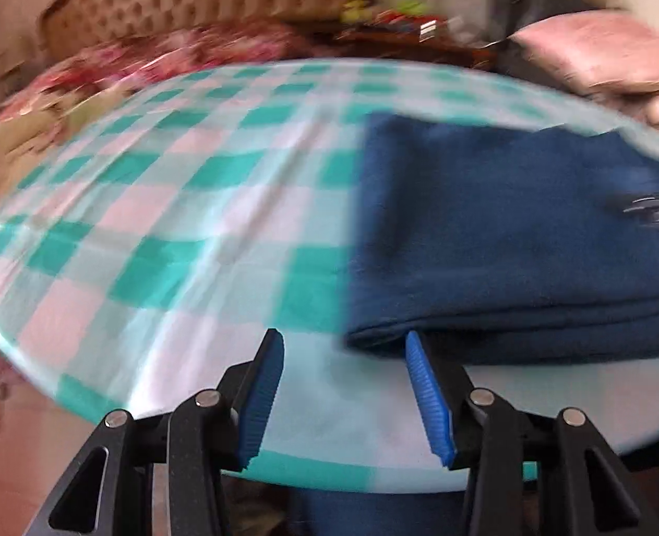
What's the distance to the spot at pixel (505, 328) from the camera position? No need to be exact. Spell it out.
Twelve centimetres
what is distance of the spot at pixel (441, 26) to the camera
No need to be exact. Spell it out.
Ninety-seven centimetres
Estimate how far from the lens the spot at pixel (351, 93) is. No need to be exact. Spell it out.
Thirty-eight centimetres
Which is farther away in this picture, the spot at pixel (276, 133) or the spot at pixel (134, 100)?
The spot at pixel (134, 100)
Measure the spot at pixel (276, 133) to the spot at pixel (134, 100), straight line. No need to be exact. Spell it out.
Thirty-seven centimetres
